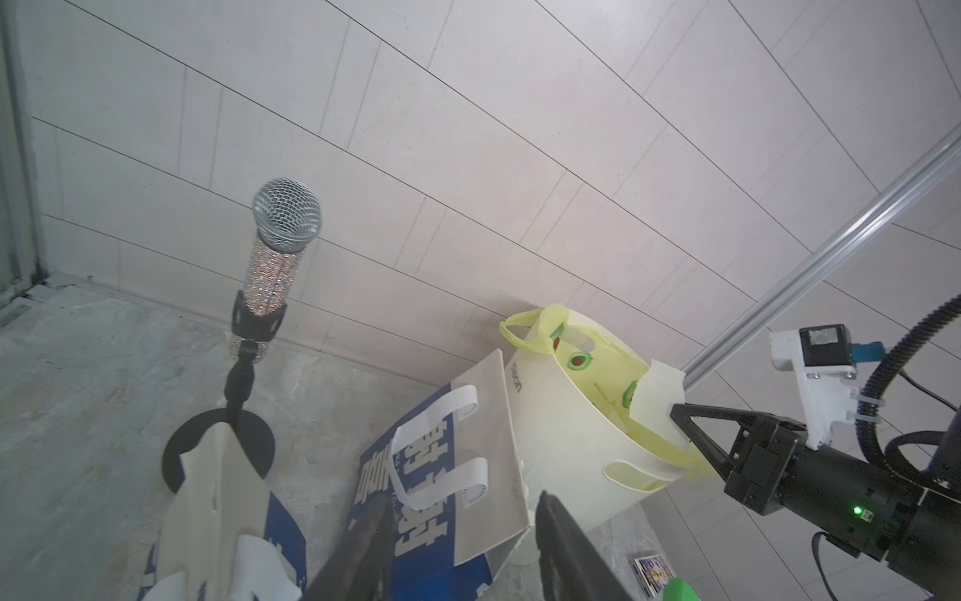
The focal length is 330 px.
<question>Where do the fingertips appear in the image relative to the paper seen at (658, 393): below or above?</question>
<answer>below</answer>
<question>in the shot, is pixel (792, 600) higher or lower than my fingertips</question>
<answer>lower</answer>
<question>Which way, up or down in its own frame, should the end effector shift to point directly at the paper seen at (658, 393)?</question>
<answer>down</answer>
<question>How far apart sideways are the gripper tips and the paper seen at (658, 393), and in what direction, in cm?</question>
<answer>right by 22.0 centimeters</answer>
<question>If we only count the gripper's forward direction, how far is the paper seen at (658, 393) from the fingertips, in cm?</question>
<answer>roughly 24.2 centimeters</answer>
